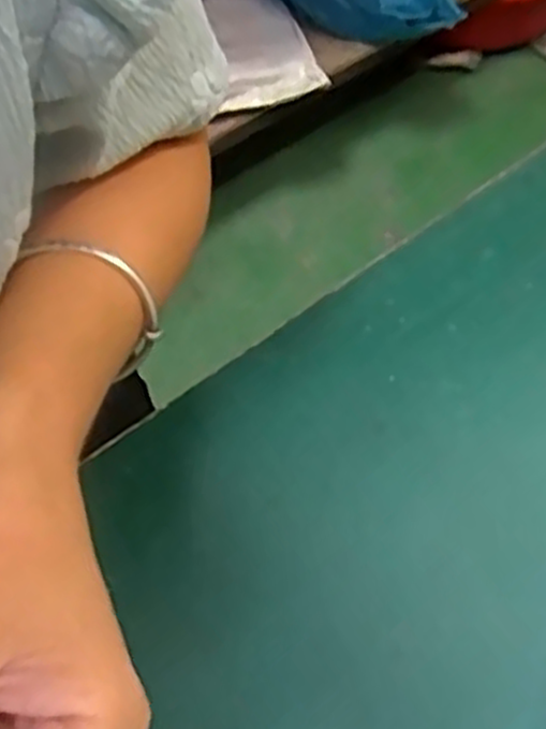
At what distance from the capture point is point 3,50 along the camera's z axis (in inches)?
8.95

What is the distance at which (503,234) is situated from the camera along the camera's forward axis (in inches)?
16.42

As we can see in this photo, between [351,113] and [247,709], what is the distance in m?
1.23

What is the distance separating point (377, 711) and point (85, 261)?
198 millimetres

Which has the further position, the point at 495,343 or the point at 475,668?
the point at 495,343

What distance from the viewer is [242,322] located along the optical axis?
1301 mm

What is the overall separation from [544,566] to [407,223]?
1048 millimetres

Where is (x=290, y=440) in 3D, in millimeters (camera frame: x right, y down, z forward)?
(7, 33, 357)

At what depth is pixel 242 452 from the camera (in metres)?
0.35

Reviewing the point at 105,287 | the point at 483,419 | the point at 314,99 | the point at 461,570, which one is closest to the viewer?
the point at 105,287

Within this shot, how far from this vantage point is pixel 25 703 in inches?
7.18

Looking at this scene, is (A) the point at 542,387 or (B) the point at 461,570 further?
(A) the point at 542,387

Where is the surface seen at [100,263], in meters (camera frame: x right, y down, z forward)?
(-0.061, -0.035, 0.296)

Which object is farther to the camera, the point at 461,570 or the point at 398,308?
the point at 398,308

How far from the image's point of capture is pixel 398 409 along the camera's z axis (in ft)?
1.21

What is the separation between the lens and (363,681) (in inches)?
12.41

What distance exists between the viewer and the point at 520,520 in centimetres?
33.6

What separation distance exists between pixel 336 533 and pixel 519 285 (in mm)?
157

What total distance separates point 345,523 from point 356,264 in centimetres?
97.5

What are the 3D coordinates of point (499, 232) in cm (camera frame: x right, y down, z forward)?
(11.4, -6.7, 41.8)

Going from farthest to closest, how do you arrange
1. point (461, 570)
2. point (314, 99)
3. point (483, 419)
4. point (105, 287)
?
point (314, 99) → point (483, 419) → point (461, 570) → point (105, 287)

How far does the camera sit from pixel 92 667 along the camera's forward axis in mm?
186

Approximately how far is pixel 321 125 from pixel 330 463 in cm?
111.7
